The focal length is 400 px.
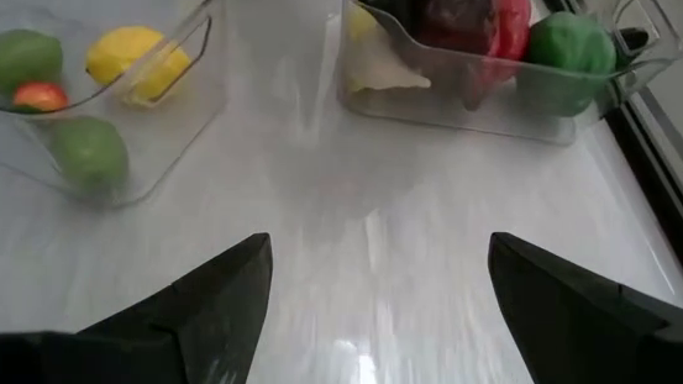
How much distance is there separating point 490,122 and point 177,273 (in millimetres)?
294

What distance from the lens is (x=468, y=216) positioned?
31.9 cm

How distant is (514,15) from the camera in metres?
0.36

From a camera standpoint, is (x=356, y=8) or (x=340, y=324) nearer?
(x=340, y=324)

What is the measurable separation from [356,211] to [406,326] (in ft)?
0.30

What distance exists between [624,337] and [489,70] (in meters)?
0.30

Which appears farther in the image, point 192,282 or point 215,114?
point 215,114

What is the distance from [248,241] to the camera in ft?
0.33

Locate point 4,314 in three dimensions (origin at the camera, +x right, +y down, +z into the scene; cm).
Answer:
(-19.8, 7.2, 23.3)

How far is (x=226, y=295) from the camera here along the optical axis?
76 mm

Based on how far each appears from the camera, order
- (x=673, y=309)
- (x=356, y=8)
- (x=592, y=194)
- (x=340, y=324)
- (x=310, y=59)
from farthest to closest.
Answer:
(x=310, y=59), (x=592, y=194), (x=356, y=8), (x=340, y=324), (x=673, y=309)

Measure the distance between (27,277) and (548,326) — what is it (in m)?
0.29

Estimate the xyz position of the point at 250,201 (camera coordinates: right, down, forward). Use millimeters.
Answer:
(-68, 7, 299)

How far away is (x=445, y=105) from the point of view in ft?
1.17

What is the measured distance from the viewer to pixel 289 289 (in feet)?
0.87

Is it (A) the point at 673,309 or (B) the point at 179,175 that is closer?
(A) the point at 673,309

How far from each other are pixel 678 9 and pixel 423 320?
11.275 feet

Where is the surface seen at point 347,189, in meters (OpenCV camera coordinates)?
(0.005, -0.002, 0.317)

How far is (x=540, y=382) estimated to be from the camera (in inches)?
3.35

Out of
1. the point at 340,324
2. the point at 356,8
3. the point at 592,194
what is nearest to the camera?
the point at 340,324

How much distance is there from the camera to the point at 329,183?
1.045ft

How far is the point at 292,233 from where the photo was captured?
289 mm

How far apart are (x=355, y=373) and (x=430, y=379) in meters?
0.05
